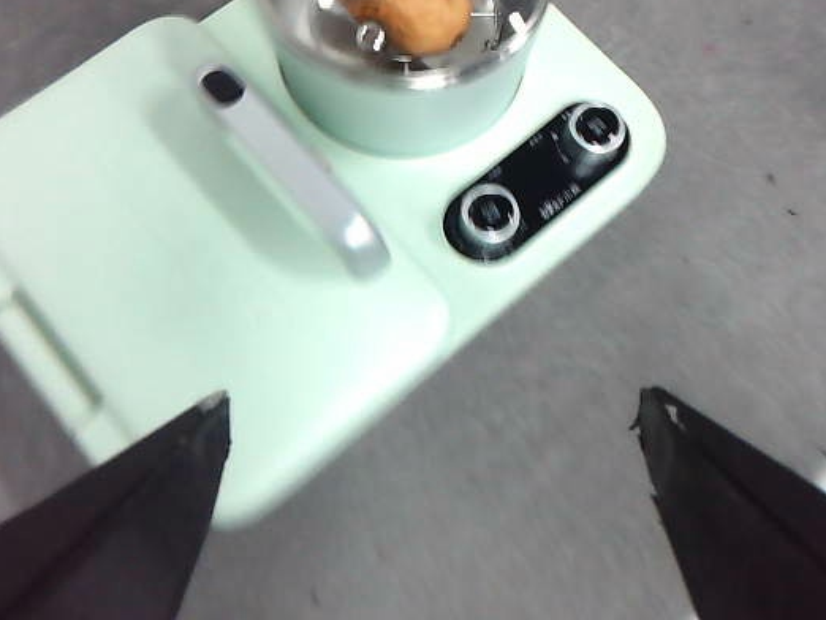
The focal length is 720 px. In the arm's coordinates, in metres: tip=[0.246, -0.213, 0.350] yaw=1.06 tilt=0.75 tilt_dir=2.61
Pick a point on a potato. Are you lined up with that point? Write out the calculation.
Potato: at (421, 7)
Where the gripper would land if lowered straight down: (433, 505)
Error right in the picture ≈ -0.005 m
Error up in the picture ≈ 0.236 m
Picture right, in the arm's axes = (cos(yaw), sin(yaw)) = (cos(1.06), sin(1.06)) = (0.489, 0.872)
Picture up, in the arm's axes = (-sin(yaw), cos(yaw)) = (-0.872, 0.489)
Move = error right × picture right + error up × picture up = -0.005 × (0.489, 0.872) + 0.236 × (-0.872, 0.489) = (-0.208, 0.111) m
Target = tip + move = (0.246, -0.213) + (-0.208, 0.111) = (0.038, -0.102) m
Distance to move = √((-0.208)² + 0.111²) = 0.236 m
Lined up (within 0.02 m)? 0.236 ≥ 0.02, so no
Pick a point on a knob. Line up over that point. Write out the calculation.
Knob: at (594, 136)
Where the gripper would land if lowered straight down: (433, 505)
Error right in the picture ≈ 0.095 m
Error up in the picture ≈ 0.199 m
Picture right, in the arm's axes = (cos(yaw), sin(yaw)) = (cos(1.06), sin(1.06)) = (0.489, 0.872)
Picture up, in the arm's axes = (-sin(yaw), cos(yaw)) = (-0.872, 0.489)
Move = error right × picture right + error up × picture up = 0.095 × (0.489, 0.872) + 0.199 × (-0.872, 0.489) = (-0.127, 0.180) m
Target = tip + move = (0.246, -0.213) + (-0.127, 0.180) = (0.119, -0.033) m
Distance to move = √((-0.127)² + 0.180²) = 0.220 m
Lined up before the move (within 0.02 m)? 0.220 ≥ 0.02, so no
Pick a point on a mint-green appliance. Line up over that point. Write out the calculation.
Mint-green appliance: at (173, 241)
Where the gripper would land if lowered straight down: (433, 505)
Error right in the picture ≈ -0.134 m
Error up in the picture ≈ 0.125 m
Picture right, in the arm's axes = (cos(yaw), sin(yaw)) = (cos(1.06), sin(1.06)) = (0.489, 0.872)
Picture up, in the arm's axes = (-sin(yaw), cos(yaw)) = (-0.872, 0.489)
Move = error right × picture right + error up × picture up = -0.134 × (0.489, 0.872) + 0.125 × (-0.872, 0.489) = (-0.175, -0.056) m
Target = tip + move = (0.246, -0.213) + (-0.175, -0.056) = (0.071, -0.269) m
Distance to move = √((-0.175)² + (-0.056)²) = 0.184 m
Lined up before the move (within 0.02 m)? 0.184 ≥ 0.02, so no
